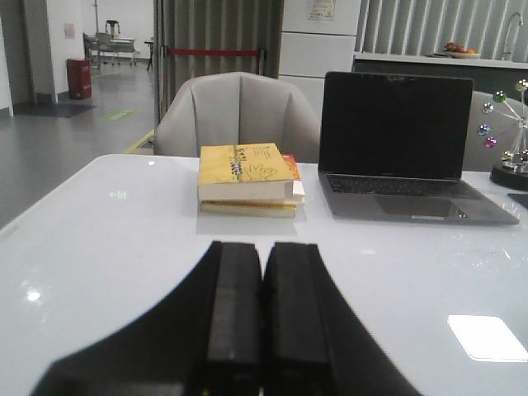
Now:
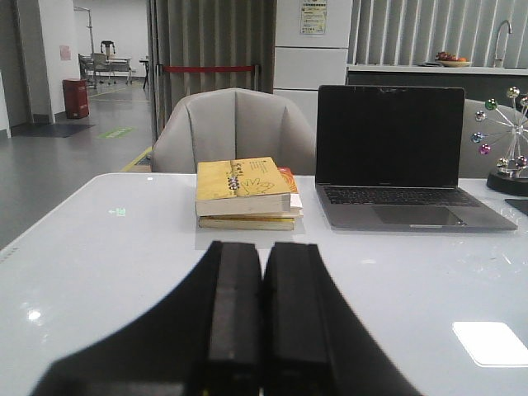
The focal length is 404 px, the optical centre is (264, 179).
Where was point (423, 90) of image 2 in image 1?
[431, 80]
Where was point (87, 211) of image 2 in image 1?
[88, 192]
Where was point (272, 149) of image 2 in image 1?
[276, 136]
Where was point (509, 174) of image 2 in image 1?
[513, 168]
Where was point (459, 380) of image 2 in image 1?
[456, 372]
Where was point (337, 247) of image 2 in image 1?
[338, 237]
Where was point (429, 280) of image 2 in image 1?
[429, 272]
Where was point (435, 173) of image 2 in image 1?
[439, 165]
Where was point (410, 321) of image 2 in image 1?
[408, 312]
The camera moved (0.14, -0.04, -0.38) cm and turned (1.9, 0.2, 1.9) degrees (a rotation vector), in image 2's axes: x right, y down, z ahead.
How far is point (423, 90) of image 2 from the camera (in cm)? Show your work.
In image 1: (431, 80)
Lens distortion: small
Corrected for the turn = (431, 80) rotated by (-1.9, -0.2, -1.9) degrees = (425, 89)
Shift in x = 425 - 423 = 2 px, too small to triangulate
Estimated depth ≈ 82.9 cm
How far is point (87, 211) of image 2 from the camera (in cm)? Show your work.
In image 1: (88, 192)
Lens distortion: small
Corrected for the turn = (88, 192) rotated by (-1.9, -0.2, -1.9) degrees = (87, 211)
Shift in x = 87 - 87 = 0 px, too small to triangulate
Estimated depth ≈ 71.6 cm
